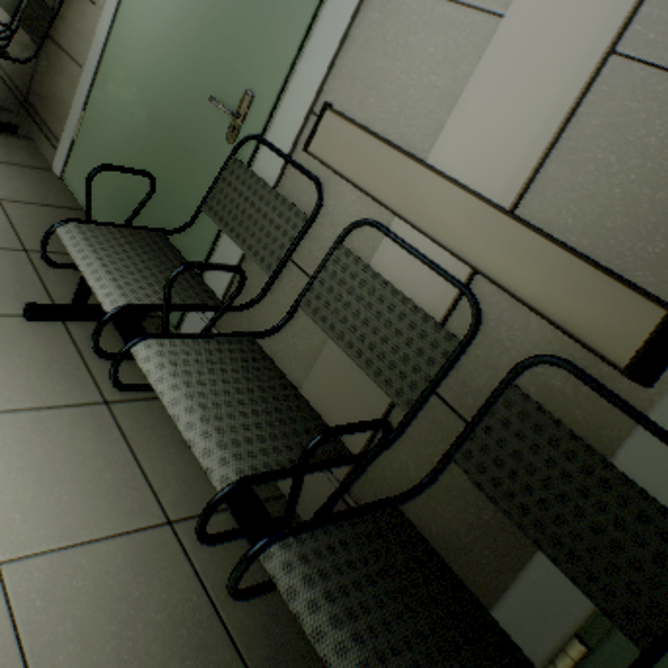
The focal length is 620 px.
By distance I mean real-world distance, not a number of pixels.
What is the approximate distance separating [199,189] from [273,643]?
1.64 m

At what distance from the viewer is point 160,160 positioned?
8.95 ft

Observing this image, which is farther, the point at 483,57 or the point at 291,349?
the point at 291,349

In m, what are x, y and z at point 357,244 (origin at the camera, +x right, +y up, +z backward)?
(0.07, 0.30, -2.03)

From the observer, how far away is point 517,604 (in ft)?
5.66

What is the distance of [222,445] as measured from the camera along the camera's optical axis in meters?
1.53

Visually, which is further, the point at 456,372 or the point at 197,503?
the point at 197,503

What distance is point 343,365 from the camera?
2.05m

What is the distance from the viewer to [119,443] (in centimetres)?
202

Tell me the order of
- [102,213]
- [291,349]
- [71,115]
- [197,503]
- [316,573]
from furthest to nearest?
1. [71,115]
2. [102,213]
3. [291,349]
4. [197,503]
5. [316,573]

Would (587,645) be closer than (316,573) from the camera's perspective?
No

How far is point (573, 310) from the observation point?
5.17 feet

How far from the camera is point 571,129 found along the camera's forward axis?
1.59 m

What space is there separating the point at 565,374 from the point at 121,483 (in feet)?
4.14

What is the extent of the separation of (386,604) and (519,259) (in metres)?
0.85

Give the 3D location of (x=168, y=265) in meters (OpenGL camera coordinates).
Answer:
(-0.59, 0.24, -2.14)

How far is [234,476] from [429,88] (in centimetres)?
123

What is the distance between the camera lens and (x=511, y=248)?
1661 millimetres

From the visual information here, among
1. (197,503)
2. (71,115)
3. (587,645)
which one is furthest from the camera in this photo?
(71,115)

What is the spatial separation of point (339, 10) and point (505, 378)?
1.30 metres

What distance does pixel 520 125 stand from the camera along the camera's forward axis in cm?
164

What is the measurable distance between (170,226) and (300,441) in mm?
1386

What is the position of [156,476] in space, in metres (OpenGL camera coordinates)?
(-0.57, -0.43, -2.00)
